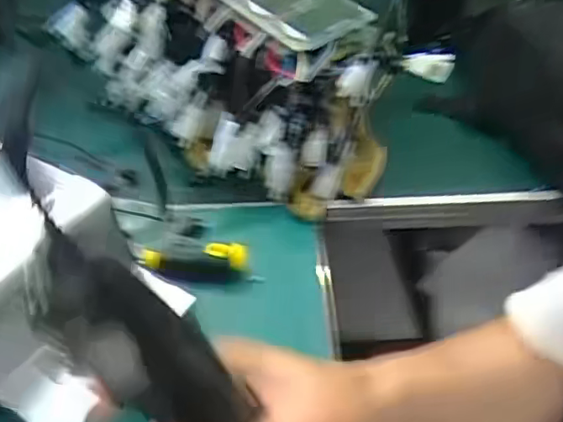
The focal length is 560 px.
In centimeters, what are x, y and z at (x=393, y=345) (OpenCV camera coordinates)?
(21.4, 26.4, 111.5)

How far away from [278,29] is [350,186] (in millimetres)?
161

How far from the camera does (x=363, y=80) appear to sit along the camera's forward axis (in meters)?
0.480

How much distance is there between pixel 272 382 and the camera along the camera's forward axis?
238 millimetres

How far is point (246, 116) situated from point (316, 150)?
0.224 ft

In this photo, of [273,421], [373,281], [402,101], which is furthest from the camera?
[373,281]

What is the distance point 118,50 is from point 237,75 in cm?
16.9

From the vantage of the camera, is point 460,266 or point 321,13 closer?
point 321,13

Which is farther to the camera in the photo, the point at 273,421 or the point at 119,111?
the point at 119,111

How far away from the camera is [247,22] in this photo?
1.703ft

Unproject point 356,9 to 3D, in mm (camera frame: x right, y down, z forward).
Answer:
(61, -171, 515)

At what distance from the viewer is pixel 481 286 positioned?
1.155 meters

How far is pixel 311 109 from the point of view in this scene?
548 millimetres

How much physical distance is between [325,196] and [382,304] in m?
0.537

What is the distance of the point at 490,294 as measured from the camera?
45.71 inches

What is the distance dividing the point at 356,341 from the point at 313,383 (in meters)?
0.869

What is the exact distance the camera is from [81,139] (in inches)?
23.32

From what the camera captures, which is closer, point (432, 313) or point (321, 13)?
point (321, 13)

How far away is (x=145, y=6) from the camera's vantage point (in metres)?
0.507

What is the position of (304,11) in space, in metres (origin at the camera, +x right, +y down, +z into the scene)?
(0.017, -0.170, 0.509)

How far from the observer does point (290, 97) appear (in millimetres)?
525

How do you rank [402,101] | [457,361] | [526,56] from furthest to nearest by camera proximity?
[526,56] → [402,101] → [457,361]

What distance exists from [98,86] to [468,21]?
421 mm
